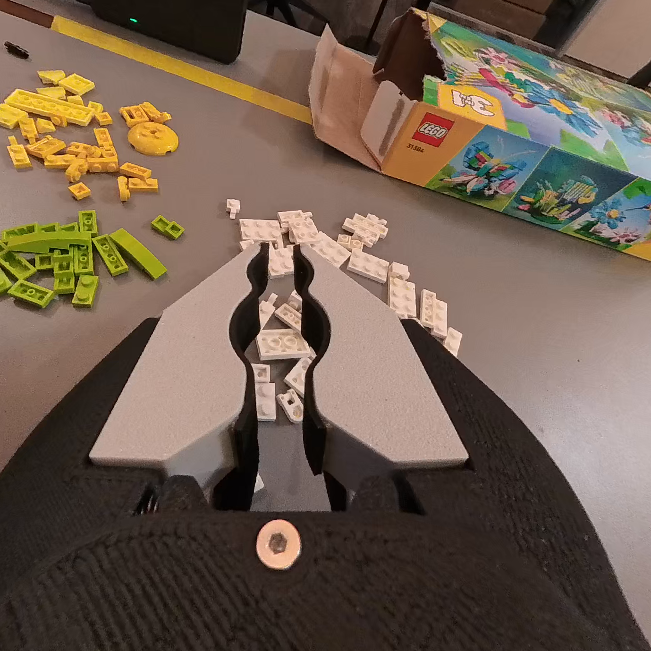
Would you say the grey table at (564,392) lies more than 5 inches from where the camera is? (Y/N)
Y
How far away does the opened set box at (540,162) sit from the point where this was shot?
Roughly 10.6 inches
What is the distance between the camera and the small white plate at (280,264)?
Roughly 8.2 inches
